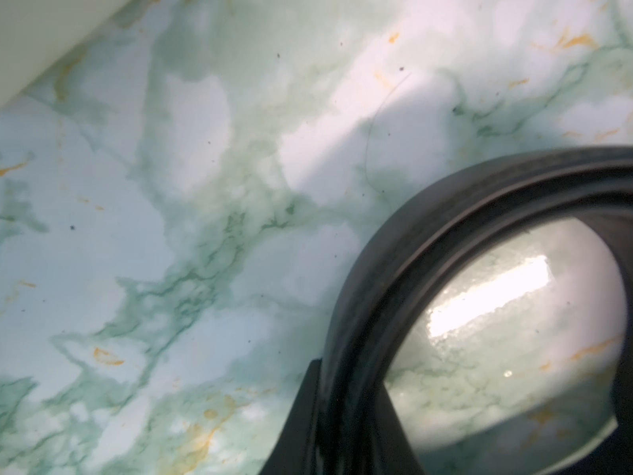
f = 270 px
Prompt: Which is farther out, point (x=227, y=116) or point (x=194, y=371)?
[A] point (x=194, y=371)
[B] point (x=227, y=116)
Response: [A]

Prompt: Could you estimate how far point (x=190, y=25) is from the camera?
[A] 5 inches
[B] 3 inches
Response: [B]

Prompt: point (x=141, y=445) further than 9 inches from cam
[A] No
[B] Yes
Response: [A]

